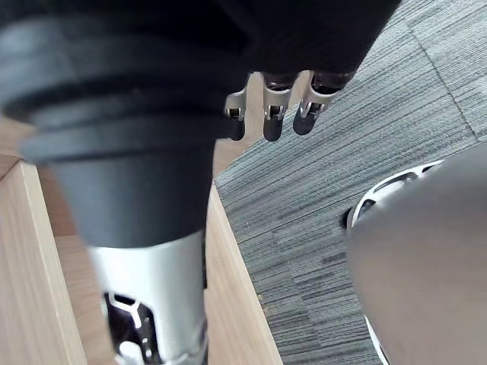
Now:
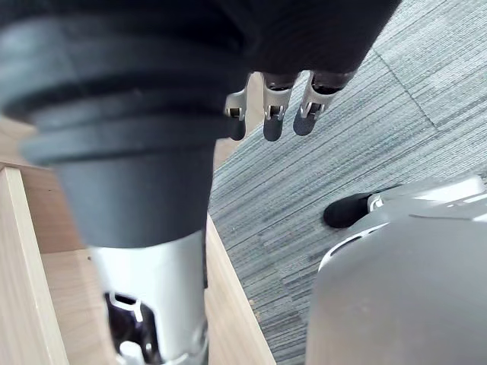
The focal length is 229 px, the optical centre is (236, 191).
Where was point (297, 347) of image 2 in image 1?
[304, 344]
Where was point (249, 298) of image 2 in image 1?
[258, 293]
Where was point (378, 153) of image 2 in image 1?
[410, 158]
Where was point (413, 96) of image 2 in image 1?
[456, 100]
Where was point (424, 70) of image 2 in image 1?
[472, 71]
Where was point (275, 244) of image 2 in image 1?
[289, 243]
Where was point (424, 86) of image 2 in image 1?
[469, 89]
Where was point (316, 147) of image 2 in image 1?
[343, 145]
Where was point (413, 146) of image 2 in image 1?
[449, 155]
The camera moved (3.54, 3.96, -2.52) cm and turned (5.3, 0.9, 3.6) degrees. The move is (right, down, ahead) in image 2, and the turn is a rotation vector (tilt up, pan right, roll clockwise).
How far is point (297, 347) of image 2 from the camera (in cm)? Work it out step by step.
Same point in image 1: (304, 344)
Lens distortion: small
Without the rotation = (304, 344) rotated by (-5.3, -0.9, -3.6) degrees = (315, 371)
Parallax in y = 371 − 347 = 24 px
Pixels from centre = 371 − 191 = 180 px
Depth = (focal length × move down − pixels from centre × move ahead) ÷ parallax = (229 × 3.96 − 180 × (-2.52)) ÷ 24 = (906.84 − (-453.6)) ÷ 24 = 1360.44 ÷ 24 = 56.7 cm
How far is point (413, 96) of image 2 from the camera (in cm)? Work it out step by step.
Same point in image 1: (456, 100)
Lens distortion: too large to triangulate
Depth by eye ≈ 49.1 cm
